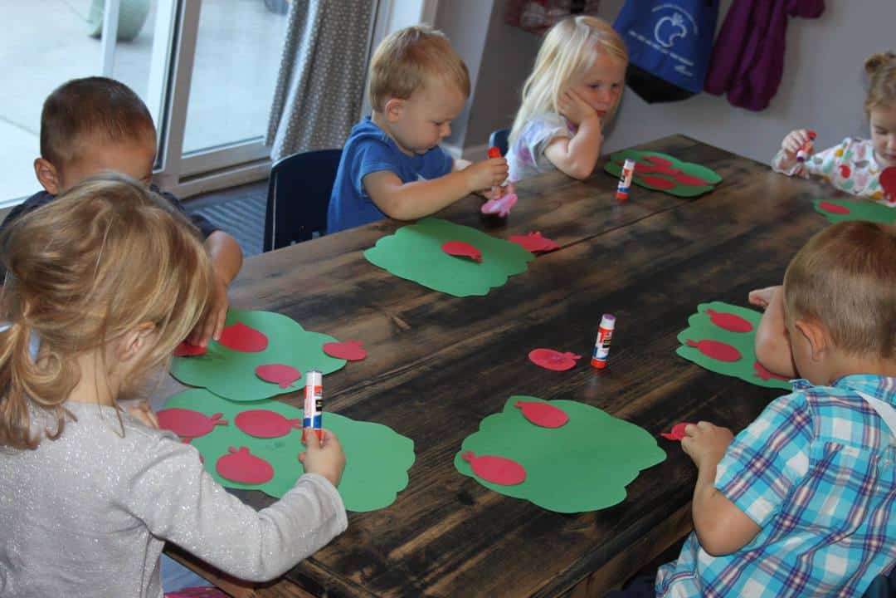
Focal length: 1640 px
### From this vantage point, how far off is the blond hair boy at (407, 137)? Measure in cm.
286.5

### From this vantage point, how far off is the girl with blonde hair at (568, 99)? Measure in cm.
332.6

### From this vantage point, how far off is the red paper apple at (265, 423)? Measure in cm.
202.2

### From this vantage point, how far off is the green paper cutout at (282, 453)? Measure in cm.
197.7

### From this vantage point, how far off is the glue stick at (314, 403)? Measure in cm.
197.0

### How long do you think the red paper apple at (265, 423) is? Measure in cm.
8.4

